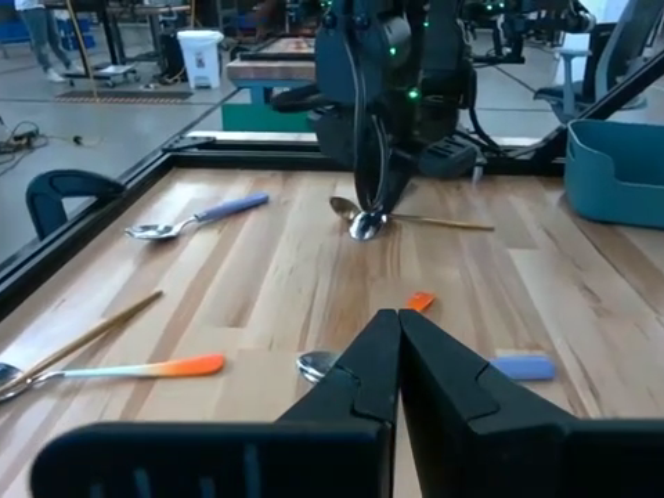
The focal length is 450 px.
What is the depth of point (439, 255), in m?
0.426
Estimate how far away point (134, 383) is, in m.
0.285
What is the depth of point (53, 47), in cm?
437.4
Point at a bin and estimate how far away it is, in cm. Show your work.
Pixel: (199, 40)
Edges: (200, 31), (200, 86)
Apparent size = 86 - 31 = 55 px
Actual size ~ 51.5 cm
Depth = focal length * actual size / apparent size = 450 * 51.5 / 55 = 421.4 cm
